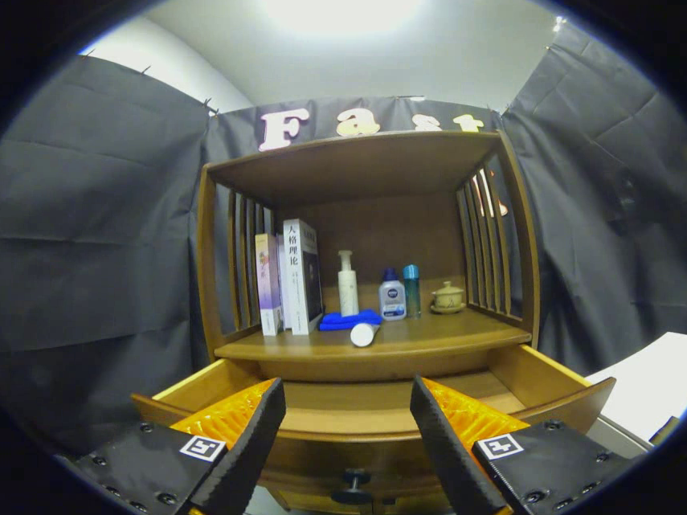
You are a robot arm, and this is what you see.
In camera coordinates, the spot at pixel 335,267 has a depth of 28 in.
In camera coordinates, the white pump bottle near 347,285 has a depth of 24 in.
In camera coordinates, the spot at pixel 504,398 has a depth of 12 in.
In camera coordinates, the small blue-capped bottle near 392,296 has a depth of 23 in.
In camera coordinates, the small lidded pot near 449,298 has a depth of 23 in.
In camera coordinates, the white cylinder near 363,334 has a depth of 15 in.
